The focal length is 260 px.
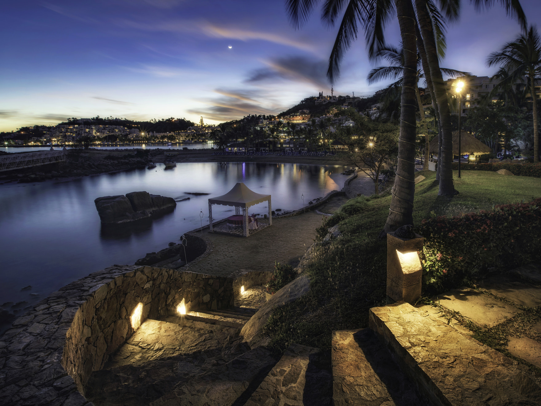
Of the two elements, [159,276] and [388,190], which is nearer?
[159,276]

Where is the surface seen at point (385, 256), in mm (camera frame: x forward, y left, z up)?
(5136, -2299, -1075)

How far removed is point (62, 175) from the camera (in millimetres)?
54982

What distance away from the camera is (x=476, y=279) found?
451 cm

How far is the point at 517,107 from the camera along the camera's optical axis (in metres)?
35.6

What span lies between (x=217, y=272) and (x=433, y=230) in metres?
7.89

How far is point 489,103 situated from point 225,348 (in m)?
48.3

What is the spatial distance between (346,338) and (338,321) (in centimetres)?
82

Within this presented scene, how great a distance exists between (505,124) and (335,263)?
144 feet

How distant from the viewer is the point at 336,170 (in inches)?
2379

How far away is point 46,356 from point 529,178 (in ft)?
64.7

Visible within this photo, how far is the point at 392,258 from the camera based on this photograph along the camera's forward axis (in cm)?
365

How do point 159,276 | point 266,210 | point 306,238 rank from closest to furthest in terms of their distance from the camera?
point 159,276 → point 306,238 → point 266,210

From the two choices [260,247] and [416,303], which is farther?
[260,247]

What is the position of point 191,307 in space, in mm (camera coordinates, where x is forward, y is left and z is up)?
(7686, 2219, -2962)

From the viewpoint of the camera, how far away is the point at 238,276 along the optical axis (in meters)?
9.62

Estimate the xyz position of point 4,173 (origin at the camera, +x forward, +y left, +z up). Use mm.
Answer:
(53564, 50077, 5586)

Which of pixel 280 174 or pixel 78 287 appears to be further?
pixel 280 174

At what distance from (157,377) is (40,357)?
1.47 meters

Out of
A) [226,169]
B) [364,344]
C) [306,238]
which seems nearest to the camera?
[364,344]

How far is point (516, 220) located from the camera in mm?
4874

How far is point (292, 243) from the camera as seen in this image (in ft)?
43.2

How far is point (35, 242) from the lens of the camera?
22.8 metres
